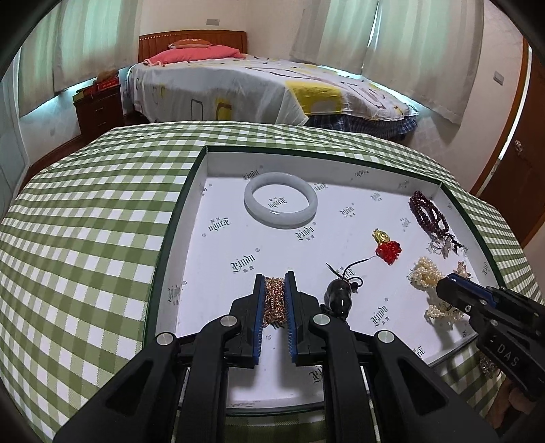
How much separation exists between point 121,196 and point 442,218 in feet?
1.259

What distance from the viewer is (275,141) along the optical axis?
0.974ft

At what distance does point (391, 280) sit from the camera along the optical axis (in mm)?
154

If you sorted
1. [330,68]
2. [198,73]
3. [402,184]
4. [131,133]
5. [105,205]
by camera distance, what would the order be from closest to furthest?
[105,205], [402,184], [131,133], [198,73], [330,68]

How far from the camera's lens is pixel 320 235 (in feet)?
0.579

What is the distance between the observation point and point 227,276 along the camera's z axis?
0.140m

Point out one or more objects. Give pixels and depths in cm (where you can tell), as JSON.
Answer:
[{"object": "green checked cloth", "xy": [89, 218]}, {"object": "cord", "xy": [357, 263]}, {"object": "white-lined tray", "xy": [191, 191], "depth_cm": 15.7}, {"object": "gold chain", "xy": [274, 300]}]

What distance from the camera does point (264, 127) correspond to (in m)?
0.339

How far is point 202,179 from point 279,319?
146mm

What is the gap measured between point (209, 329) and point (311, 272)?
96 mm

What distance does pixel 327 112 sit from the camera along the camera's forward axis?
507mm

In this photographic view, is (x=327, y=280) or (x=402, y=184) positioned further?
(x=402, y=184)

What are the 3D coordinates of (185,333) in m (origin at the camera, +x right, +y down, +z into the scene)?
(-0.055, 0.064, 0.107)

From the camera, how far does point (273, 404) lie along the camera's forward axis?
86mm

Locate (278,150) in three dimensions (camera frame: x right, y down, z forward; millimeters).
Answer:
(3, -79, 203)

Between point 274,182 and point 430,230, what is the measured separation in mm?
197

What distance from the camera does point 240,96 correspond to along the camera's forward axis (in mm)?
476

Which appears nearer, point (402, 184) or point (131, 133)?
point (402, 184)
